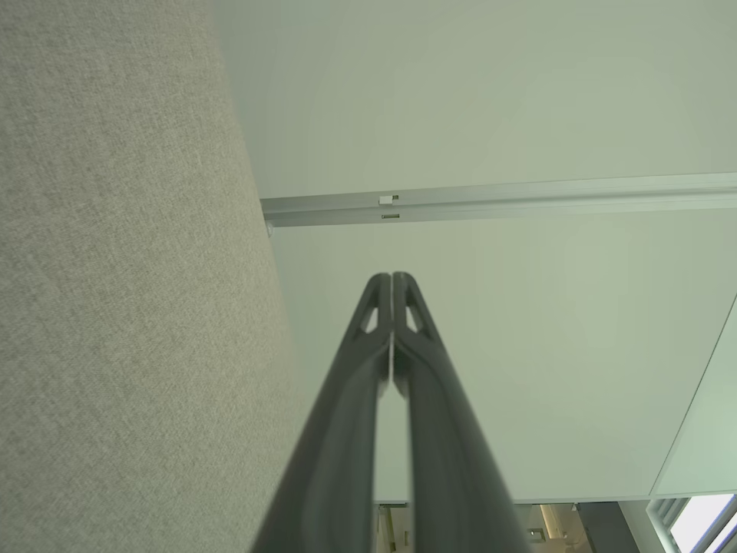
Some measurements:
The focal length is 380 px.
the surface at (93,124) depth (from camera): 17.7 centimeters
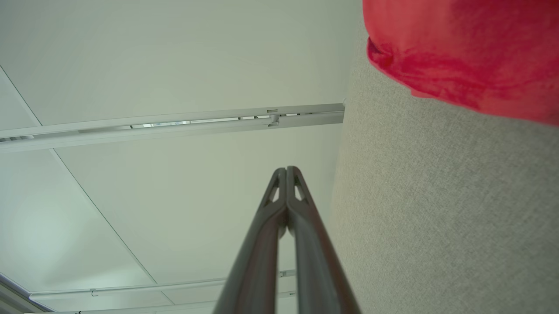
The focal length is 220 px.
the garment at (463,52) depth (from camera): 9.5 centimeters
